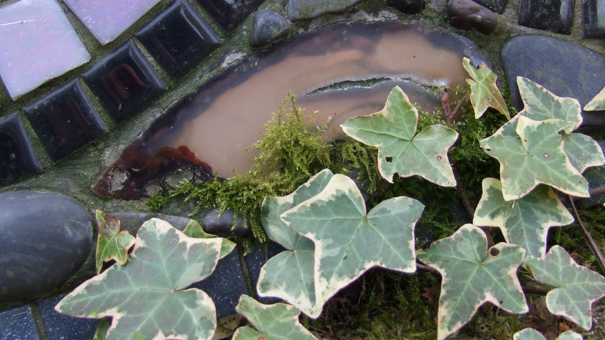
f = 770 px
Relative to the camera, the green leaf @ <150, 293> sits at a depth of 17.7 centimeters.
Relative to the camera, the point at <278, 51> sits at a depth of 21.0 centimeters.
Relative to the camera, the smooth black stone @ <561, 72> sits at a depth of 21.4 centimeters.
